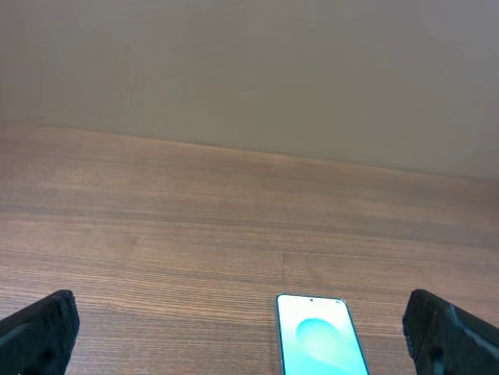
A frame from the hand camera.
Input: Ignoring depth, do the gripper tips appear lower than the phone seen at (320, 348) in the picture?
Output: no
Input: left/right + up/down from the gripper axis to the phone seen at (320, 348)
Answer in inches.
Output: right 2.5 inches / down 6.6 inches
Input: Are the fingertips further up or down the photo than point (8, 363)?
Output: up
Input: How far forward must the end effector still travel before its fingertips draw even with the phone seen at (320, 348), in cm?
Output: 12.0 centimetres
